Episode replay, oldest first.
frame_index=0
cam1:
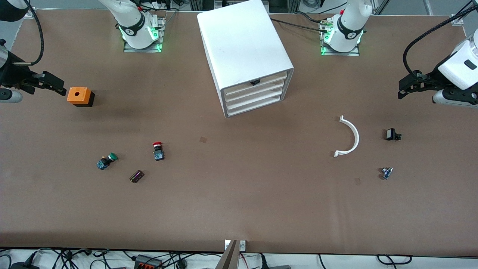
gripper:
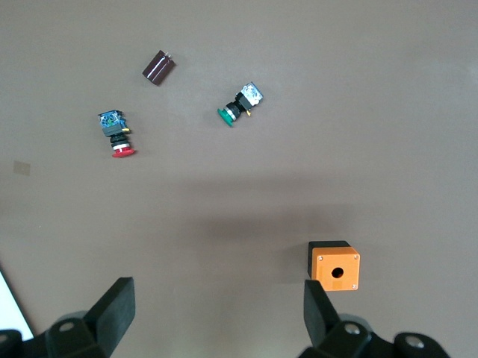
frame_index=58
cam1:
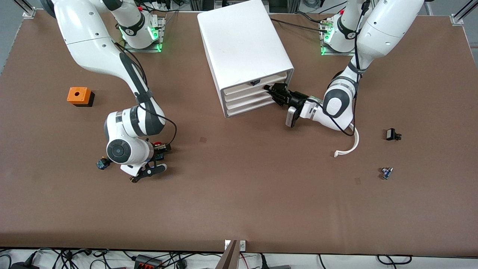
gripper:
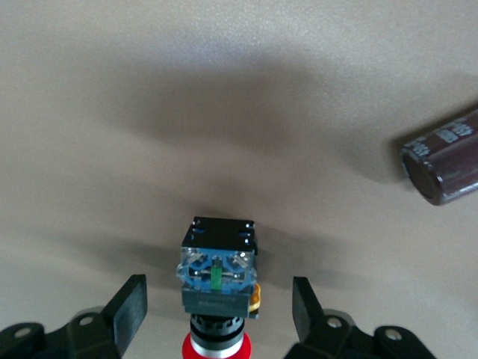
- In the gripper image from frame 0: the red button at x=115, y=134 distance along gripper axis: 35.5 centimetres
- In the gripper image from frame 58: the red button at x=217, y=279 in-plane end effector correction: left by 0.0 centimetres / up by 1.8 centimetres
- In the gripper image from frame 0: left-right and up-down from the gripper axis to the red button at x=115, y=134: left by 20.4 centimetres / up by 9.9 centimetres
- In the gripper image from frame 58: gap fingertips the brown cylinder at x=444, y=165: 12.3 centimetres
